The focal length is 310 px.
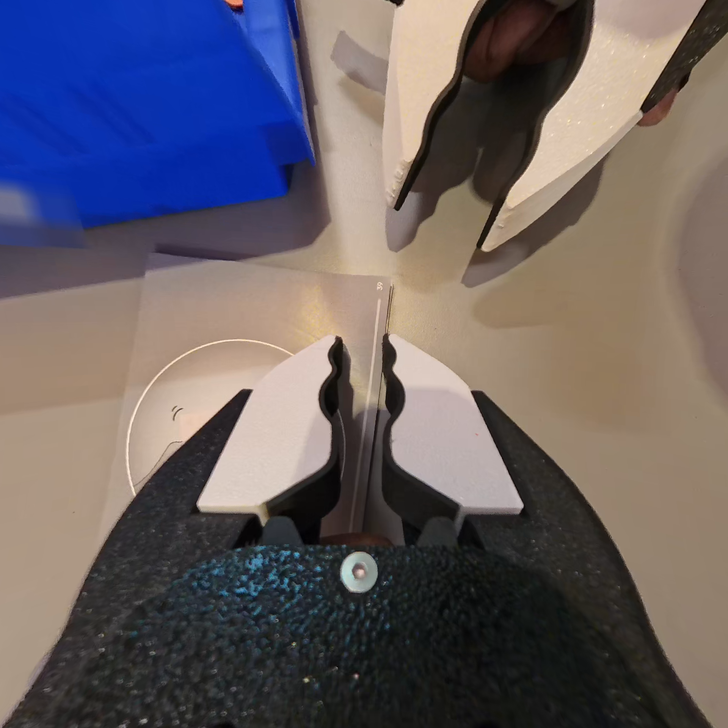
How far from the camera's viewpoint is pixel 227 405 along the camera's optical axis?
0.286ft

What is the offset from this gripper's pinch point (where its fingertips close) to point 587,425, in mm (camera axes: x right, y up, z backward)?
(111, -41, -7)

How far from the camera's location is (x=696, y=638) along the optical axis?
5.60 inches

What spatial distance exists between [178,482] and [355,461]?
9.3 centimetres

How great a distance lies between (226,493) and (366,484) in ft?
0.312

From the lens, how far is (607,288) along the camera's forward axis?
0.154 metres

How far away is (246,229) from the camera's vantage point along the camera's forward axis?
16.0cm

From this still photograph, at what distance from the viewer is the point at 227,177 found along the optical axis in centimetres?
13.7

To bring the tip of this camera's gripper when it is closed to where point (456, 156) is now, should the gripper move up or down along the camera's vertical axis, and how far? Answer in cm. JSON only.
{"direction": "up", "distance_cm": 9.8}

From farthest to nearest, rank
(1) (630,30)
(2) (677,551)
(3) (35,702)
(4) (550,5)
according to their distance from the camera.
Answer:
(2) (677,551)
(4) (550,5)
(1) (630,30)
(3) (35,702)

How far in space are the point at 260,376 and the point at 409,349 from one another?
0.262 feet

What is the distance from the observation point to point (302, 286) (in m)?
0.156

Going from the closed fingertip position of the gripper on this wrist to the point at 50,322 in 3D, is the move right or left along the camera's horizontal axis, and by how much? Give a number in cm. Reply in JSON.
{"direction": "left", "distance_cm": 16.3}

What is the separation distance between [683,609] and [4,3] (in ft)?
1.006

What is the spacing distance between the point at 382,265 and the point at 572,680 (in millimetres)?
150

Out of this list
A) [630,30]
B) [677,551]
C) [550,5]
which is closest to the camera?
[630,30]

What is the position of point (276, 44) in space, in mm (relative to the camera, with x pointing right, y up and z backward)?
(-32, 116, -111)

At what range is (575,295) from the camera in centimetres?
15.4

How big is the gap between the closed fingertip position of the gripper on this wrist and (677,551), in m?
0.180

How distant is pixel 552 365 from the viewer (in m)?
0.152

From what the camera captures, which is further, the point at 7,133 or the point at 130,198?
the point at 130,198

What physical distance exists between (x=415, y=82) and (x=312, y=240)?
78mm

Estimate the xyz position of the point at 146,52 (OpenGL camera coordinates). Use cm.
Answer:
(-5.6, 8.1, -7.9)

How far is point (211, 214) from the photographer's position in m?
0.161

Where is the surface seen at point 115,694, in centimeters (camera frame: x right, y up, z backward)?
(-3.1, -4.1, -3.8)

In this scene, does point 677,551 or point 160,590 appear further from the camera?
point 677,551

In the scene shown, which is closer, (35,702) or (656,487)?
(35,702)
